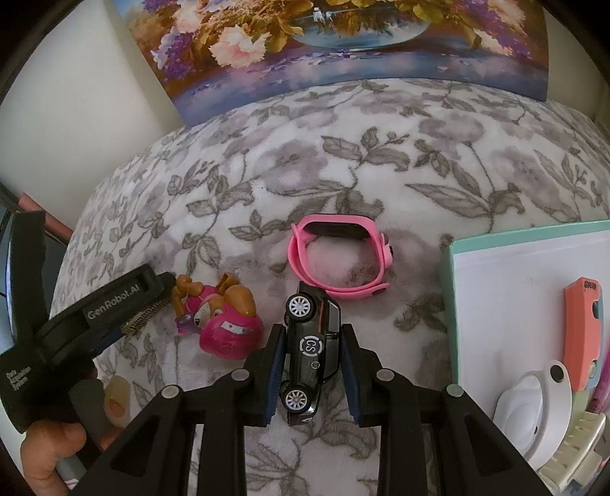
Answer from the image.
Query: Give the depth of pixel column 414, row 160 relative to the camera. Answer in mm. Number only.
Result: 155
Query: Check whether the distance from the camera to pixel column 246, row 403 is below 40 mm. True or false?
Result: false
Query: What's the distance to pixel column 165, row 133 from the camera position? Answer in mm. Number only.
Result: 386
